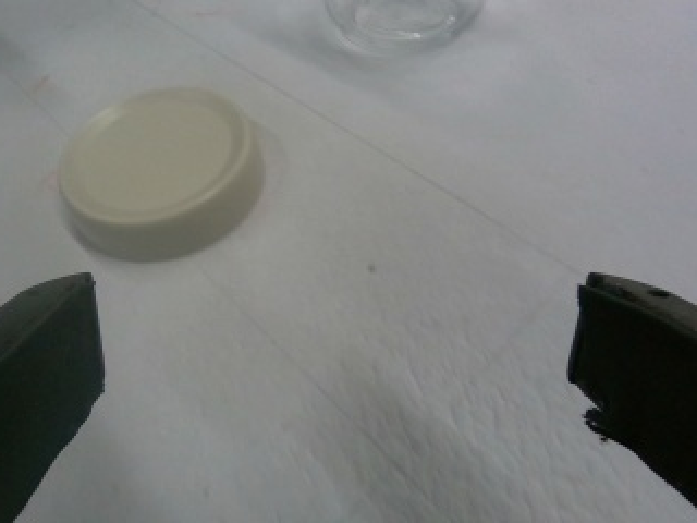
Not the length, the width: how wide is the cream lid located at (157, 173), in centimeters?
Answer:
8.3 cm
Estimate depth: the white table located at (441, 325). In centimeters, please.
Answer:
16.1 cm
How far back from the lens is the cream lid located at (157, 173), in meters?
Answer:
0.190 m
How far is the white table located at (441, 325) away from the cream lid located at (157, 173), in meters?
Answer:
0.123 m
